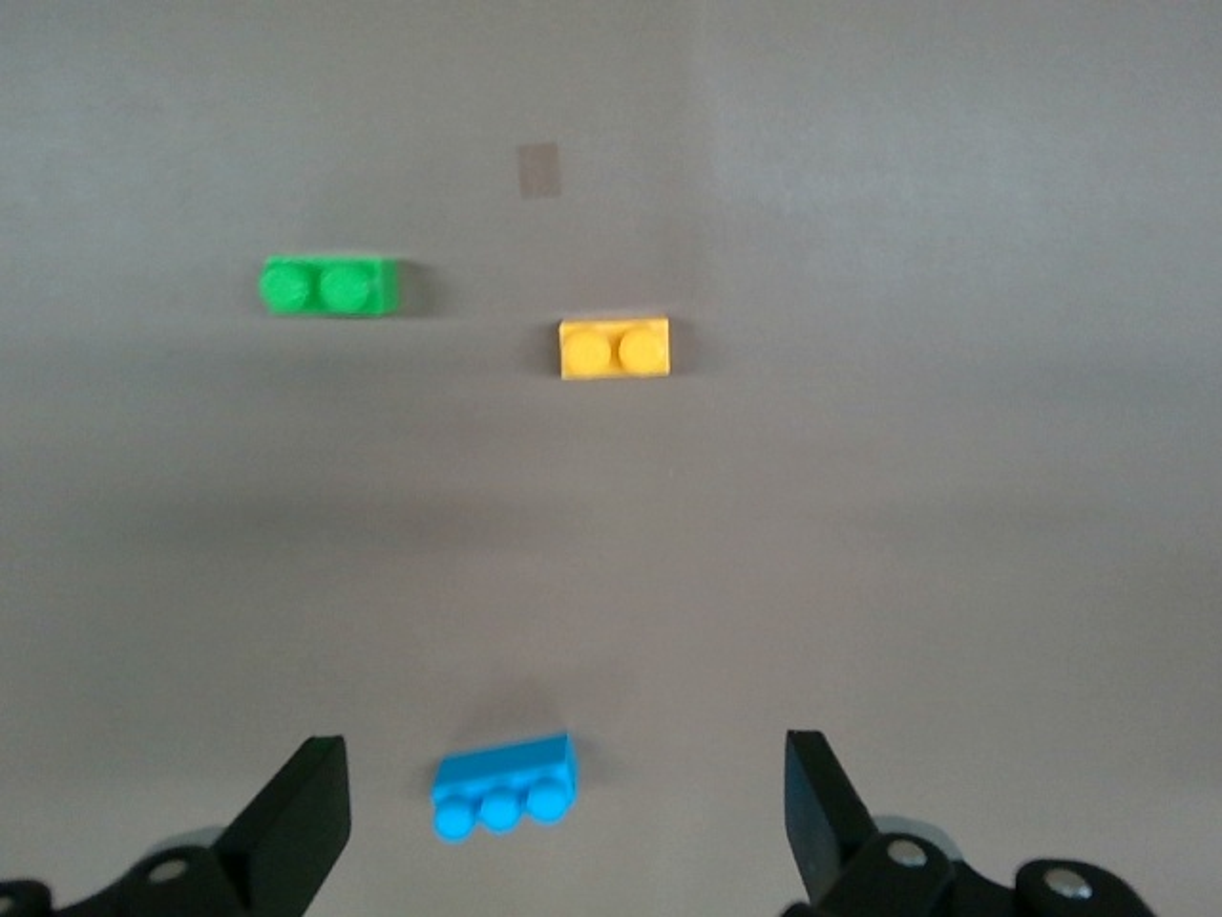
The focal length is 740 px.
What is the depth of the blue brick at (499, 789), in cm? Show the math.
True span: about 9.8 cm
Opposite edges: (433, 803), (577, 773)
Apparent span = sqrt((577 - 433)^2 + (803 - 773)^2) = 147 px
Distance = focal length * true span / apparent span = 740 * 9.8 / 147 = 49.3 cm
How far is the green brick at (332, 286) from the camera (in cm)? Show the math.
True span: about 7.4 cm
Opposite edges: (260, 286), (398, 286)
Apparent span = 398 - 260 = 138 px
Distance = focal length * true span / apparent span = 740 * 7.4 / 138 = 39.7 cm
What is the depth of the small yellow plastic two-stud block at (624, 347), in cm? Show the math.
True span: about 6.1 cm
Opposite edges: (560, 351), (669, 345)
Apparent span = sqrt((669 - 560)^2 + (351 - 345)^2) = 109 px
Distance = focal length * true span / apparent span = 740 * 6.1 / 109 = 41.4 cm
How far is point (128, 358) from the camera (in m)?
0.454
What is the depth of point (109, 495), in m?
0.477
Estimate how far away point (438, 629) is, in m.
0.510
